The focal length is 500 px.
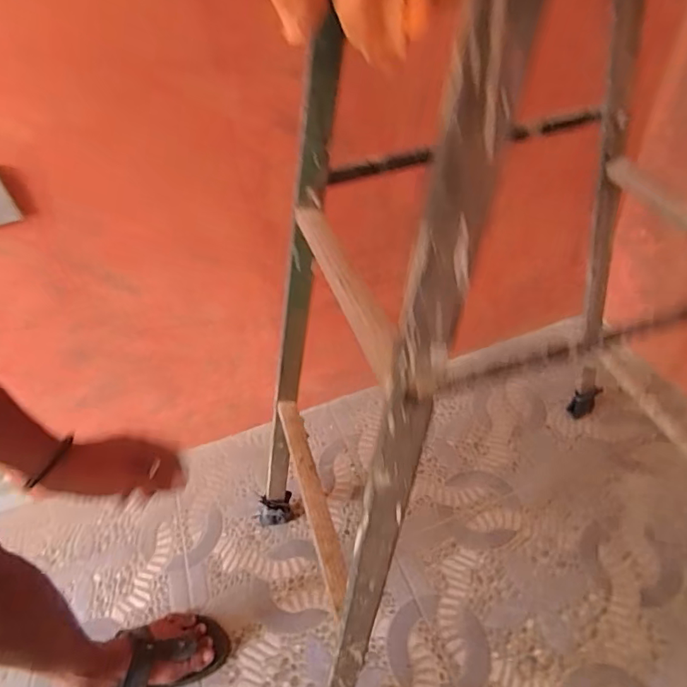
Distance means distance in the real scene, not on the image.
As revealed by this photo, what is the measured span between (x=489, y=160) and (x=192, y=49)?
62.4cm

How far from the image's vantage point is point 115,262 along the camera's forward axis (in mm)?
850

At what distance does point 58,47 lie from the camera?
2.175 ft

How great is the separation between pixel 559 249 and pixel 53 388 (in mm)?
1089

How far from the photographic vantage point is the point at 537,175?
1.011 m

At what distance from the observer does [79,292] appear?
0.856 m

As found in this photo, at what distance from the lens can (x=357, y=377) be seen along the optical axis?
1.206 meters

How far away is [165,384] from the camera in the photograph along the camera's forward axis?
1.041 m

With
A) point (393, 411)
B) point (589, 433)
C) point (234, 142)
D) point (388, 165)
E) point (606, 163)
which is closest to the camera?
point (393, 411)

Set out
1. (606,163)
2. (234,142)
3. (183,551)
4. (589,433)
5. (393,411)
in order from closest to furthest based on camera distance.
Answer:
(393,411) → (606,163) → (234,142) → (183,551) → (589,433)

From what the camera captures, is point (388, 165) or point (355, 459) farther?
point (355, 459)

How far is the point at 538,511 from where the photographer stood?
3.352ft

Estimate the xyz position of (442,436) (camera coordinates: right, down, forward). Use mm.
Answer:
(233, 217, 1180)

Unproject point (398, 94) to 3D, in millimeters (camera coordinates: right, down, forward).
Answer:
(91, -414, 838)

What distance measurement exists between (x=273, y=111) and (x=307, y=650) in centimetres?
90.3

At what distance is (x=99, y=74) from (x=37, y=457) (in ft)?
1.697

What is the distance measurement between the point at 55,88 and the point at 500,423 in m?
1.046

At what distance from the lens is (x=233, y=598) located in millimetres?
961

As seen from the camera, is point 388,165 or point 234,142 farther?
point 234,142

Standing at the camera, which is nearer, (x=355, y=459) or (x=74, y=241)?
(x=74, y=241)

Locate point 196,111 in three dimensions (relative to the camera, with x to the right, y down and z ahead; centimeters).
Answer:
(-22.0, -34.6, 75.5)

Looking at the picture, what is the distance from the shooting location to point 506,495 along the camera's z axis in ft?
3.459

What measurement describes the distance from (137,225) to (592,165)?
84.2cm
